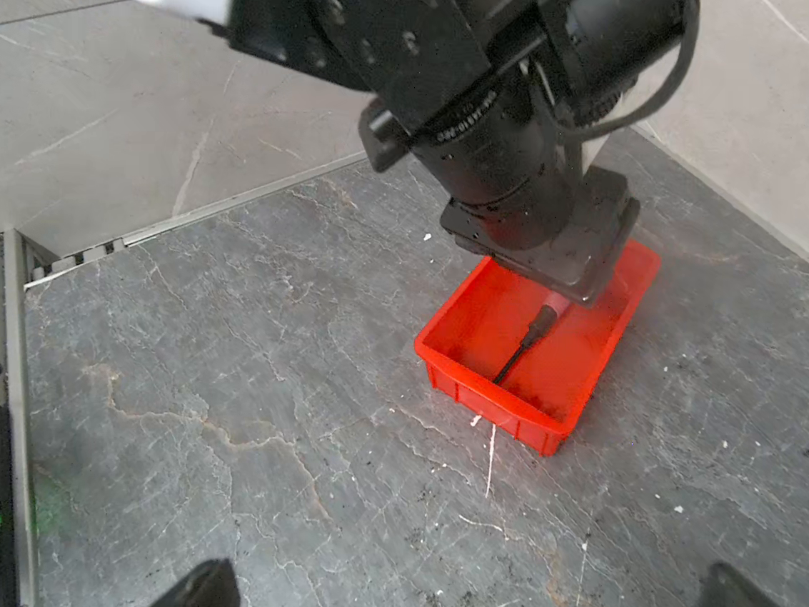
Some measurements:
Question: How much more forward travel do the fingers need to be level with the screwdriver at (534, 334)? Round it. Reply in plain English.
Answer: Only counting the approach direction, the screwdriver at (534, 334) is forward of the fingertip plane by 31 centimetres.

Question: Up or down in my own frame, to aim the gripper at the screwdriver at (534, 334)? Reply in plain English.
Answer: In the tool frame, the vertical direction toward the screwdriver at (534, 334) is down.

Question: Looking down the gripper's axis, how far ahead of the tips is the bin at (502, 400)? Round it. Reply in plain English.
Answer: Moving straight along its axis, the tool tip reaches the level of the bin at (502, 400) after 21 centimetres.

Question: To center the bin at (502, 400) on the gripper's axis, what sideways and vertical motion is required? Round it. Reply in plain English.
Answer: To center the bin at (502, 400) on the tool axis, the gripper moves 3 centimetres right and 12 centimetres down.

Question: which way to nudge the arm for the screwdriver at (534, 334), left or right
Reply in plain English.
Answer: Aligning the TCP with the screwdriver at (534, 334) requires a shift to the right.

